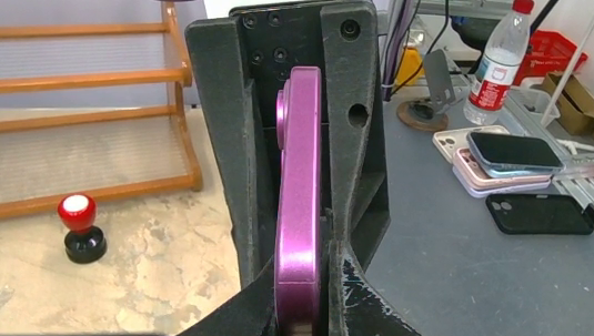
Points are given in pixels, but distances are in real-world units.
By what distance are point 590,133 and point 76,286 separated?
2.470 meters

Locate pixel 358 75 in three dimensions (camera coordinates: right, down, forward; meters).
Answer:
(0.024, -0.036, 0.185)

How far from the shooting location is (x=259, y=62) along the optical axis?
0.201 m

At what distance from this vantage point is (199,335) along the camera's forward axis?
0.082 meters

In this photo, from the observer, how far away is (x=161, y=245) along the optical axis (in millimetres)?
581

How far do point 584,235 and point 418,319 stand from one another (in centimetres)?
32.6

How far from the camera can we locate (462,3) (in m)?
1.262

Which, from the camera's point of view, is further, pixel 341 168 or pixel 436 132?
pixel 436 132

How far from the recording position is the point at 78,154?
685 mm

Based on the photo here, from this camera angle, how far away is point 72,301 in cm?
51.3

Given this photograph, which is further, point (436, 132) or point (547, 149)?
point (436, 132)

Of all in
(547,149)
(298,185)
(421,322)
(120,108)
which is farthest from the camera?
(120,108)

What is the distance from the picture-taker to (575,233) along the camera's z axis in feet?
2.148

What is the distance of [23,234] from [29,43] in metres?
0.234

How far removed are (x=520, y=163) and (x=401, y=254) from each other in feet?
0.804

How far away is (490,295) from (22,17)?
743 mm

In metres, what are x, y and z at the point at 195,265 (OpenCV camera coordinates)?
(-0.114, 0.112, 0.562)

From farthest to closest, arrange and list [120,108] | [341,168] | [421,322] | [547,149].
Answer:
[120,108] → [547,149] → [421,322] → [341,168]

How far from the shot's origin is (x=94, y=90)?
2.443 feet

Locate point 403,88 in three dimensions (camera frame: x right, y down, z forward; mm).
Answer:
(208, -155, 909)

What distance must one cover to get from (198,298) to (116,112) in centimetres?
35.7

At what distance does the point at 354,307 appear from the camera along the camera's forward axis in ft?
0.300

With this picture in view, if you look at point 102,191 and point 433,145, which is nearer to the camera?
point 102,191
